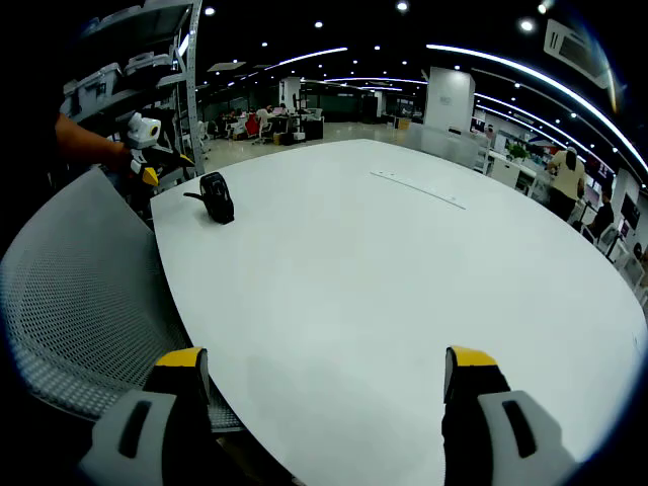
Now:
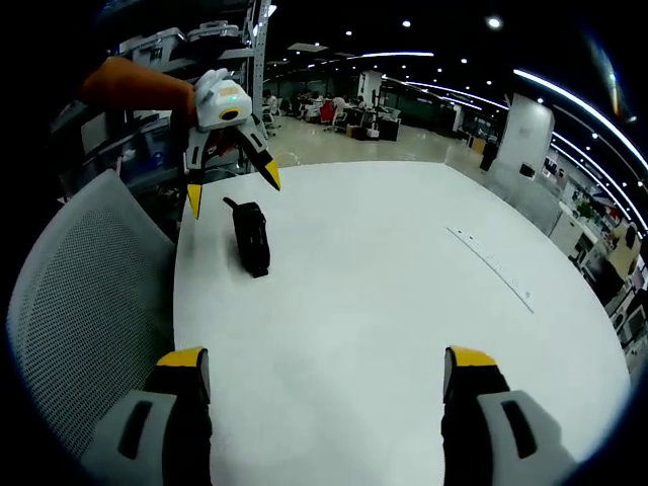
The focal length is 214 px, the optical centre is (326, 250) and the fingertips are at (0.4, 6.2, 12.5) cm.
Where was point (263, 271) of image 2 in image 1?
[230, 218]
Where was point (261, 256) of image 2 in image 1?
[227, 208]
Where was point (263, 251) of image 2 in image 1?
[228, 204]
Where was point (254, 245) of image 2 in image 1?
[220, 197]
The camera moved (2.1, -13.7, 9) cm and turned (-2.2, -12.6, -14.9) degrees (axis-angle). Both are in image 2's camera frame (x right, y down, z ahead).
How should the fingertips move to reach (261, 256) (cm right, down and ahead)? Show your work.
Match in image 1: (227, 208)
Lens distortion: too large to triangulate
Depth: about 30.1 cm
Right of the camera: about -9.4 cm
Down from the camera: about 0.9 cm
Offset = (right, down, depth) - fingertips = (-9.4, 0.9, 30.1) - (0.4, 6.2, 12.5) = (-9.8, -5.3, 17.6) cm
If I closed now, would that point be between the fingertips? no
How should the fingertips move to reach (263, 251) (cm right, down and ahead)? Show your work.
Match in image 1: (228, 204)
Lens distortion: too large to triangulate
Depth: about 30.0 cm
Right of the camera: about -9.0 cm
Down from the camera: about 0.1 cm
Offset = (right, down, depth) - fingertips = (-9.0, 0.1, 30.0) - (0.4, 6.2, 12.5) = (-9.4, -6.1, 17.5) cm
If I closed now, would that point be between the fingertips? no
